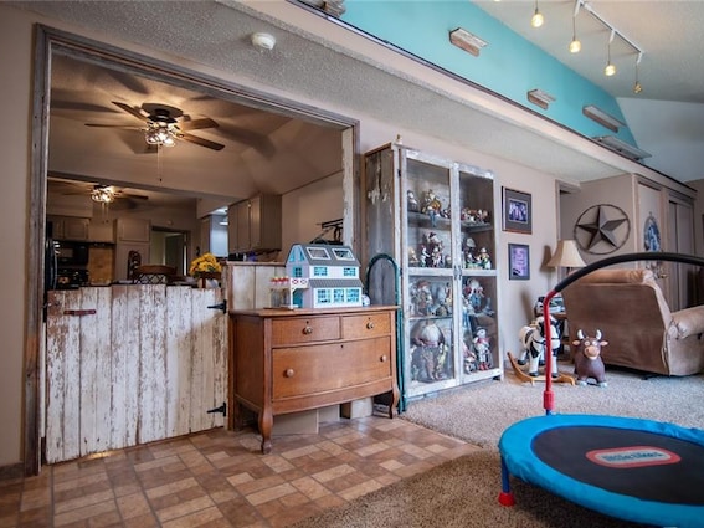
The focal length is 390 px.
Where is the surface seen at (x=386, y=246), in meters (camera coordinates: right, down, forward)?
(0.27, -0.14, 3.07)

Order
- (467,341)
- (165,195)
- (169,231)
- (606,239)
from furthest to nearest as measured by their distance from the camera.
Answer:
(169,231), (165,195), (606,239), (467,341)

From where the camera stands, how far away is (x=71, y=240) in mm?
7576

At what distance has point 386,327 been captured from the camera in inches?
109

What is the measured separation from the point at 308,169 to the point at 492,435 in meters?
3.70

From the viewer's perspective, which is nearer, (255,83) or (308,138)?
(255,83)

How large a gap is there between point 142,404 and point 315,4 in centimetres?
256

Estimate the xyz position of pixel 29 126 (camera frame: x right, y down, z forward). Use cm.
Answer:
(-164, -70, 204)

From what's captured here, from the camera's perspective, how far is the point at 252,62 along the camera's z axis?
2506 millimetres

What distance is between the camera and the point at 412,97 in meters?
2.97

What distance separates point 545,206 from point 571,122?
1127 mm

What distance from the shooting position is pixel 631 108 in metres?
5.35

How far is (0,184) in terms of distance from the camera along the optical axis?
77.8 inches

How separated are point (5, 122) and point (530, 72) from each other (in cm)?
408

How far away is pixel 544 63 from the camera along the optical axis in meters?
4.00

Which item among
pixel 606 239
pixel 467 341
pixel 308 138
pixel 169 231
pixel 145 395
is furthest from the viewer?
pixel 169 231

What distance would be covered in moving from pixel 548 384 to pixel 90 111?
4616mm

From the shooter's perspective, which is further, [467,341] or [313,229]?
[313,229]

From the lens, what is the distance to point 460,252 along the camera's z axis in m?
3.43

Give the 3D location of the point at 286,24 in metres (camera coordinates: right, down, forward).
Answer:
(-0.35, -1.30, 2.13)

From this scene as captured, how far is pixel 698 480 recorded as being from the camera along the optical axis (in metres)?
1.29

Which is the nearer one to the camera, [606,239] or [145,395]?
[145,395]

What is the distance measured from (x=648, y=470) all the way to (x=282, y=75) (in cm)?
282
